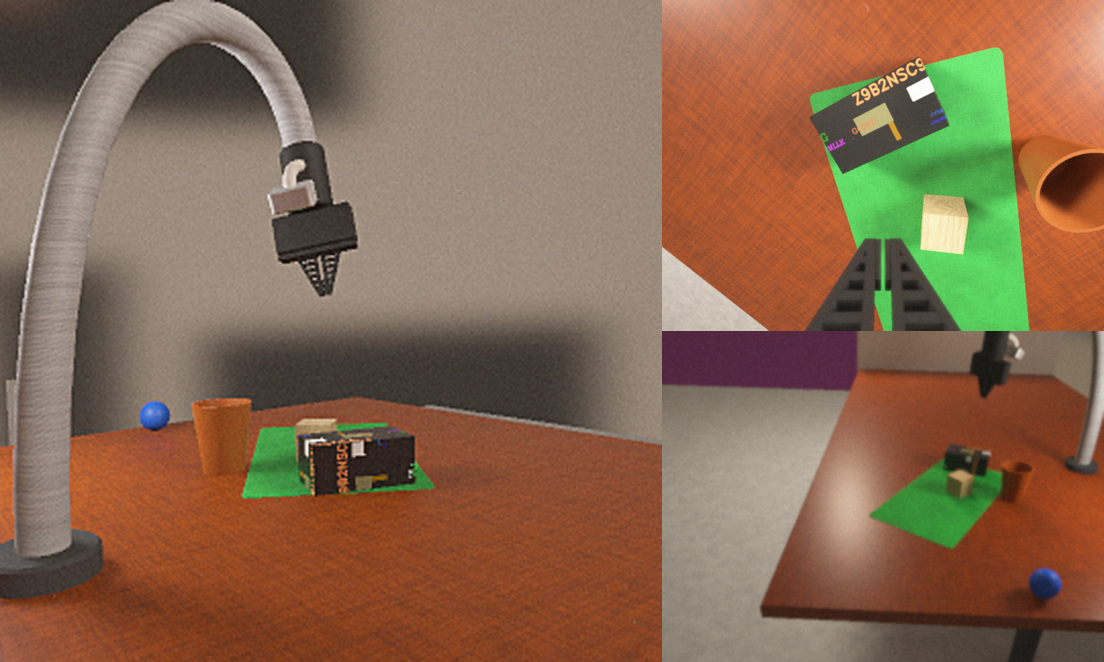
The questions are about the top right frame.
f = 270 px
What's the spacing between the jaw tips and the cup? Roughly 259 millimetres
